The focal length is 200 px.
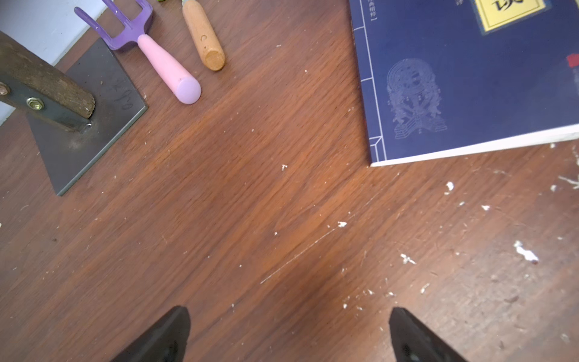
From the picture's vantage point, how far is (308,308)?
154 millimetres

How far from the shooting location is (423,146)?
153mm

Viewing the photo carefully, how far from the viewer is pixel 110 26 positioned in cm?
27.5

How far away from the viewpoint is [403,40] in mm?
170

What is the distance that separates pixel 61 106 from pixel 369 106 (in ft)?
1.038

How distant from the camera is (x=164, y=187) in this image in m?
0.205

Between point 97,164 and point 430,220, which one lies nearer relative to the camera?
point 430,220

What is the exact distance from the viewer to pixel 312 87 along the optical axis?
18.8 cm

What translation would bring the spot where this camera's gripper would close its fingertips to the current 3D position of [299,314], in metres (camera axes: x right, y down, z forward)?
(0.007, 0.035, 0.060)

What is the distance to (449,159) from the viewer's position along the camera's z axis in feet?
0.496

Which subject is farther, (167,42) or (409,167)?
(167,42)

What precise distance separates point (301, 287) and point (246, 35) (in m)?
0.241

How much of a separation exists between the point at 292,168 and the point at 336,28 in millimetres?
136

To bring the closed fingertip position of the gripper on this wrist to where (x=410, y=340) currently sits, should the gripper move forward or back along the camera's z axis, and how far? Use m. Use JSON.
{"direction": "back", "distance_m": 0.020}

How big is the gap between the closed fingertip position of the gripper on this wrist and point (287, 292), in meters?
0.068

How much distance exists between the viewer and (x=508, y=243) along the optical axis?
135 mm

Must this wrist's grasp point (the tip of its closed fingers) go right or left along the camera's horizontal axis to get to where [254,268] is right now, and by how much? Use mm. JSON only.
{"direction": "left", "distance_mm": 29}

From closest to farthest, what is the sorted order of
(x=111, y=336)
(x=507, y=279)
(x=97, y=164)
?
(x=507, y=279)
(x=111, y=336)
(x=97, y=164)

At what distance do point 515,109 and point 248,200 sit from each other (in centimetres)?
20.3

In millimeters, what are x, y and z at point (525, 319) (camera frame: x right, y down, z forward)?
(148, 73, 126)

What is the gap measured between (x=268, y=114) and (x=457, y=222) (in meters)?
0.172

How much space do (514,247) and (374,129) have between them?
0.118 meters

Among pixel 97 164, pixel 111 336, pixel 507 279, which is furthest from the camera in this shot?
pixel 97 164

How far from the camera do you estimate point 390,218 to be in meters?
0.153

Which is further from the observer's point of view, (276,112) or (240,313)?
(276,112)

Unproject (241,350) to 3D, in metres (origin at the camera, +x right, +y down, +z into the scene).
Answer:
(-0.038, 0.116, 0.160)

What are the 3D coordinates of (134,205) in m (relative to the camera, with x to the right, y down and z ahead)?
(-0.162, 0.011, 0.211)
